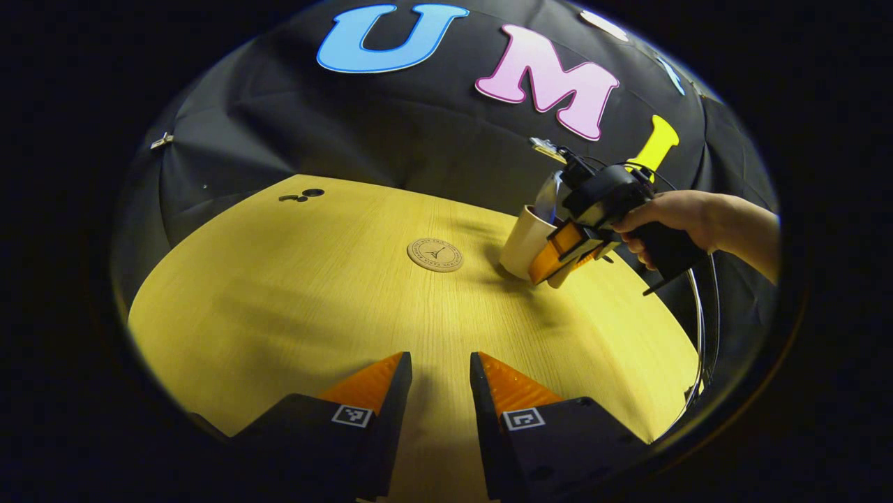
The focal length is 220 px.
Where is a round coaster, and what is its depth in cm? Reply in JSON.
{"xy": [432, 252], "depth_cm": 35.5}
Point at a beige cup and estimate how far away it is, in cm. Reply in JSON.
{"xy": [525, 243], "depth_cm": 31.4}
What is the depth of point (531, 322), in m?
0.27
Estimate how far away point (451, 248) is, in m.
0.38
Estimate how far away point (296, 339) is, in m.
0.16
